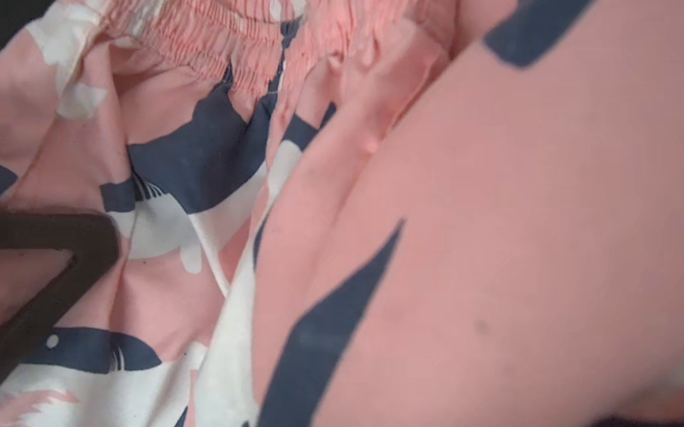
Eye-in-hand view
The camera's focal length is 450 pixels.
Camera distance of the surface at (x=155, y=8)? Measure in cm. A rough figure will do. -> ~16 cm.
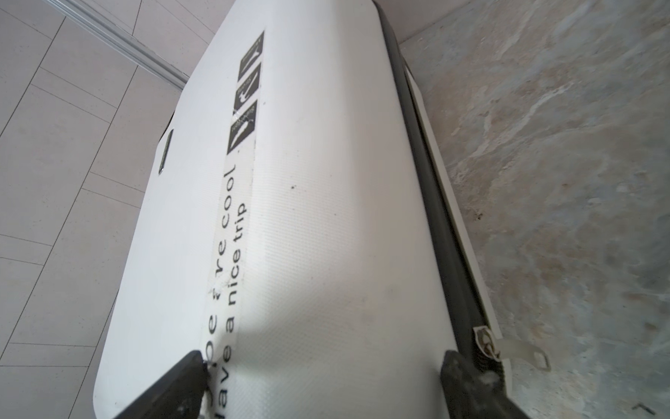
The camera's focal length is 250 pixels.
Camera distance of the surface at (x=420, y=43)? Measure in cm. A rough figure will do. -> ~40 cm.
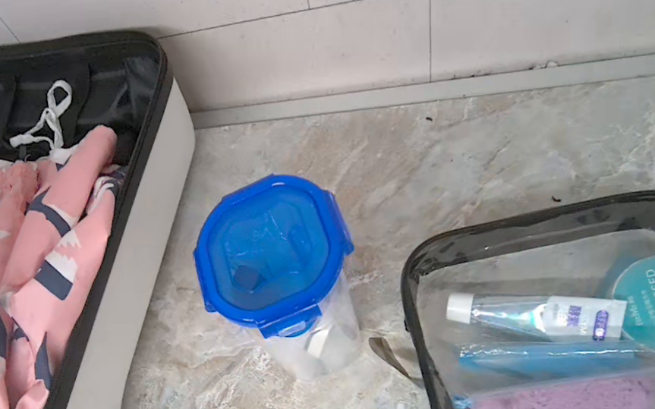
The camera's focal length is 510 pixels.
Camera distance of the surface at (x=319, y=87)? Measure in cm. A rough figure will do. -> ~55 cm.
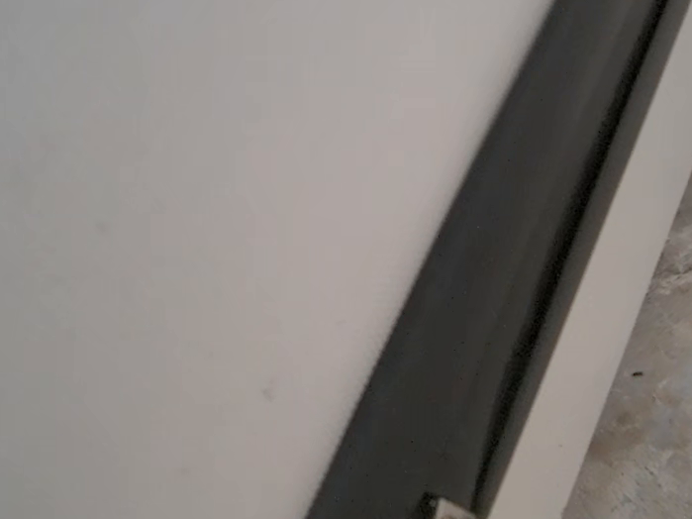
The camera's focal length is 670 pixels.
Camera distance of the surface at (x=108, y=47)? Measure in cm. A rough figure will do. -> ~5 cm.
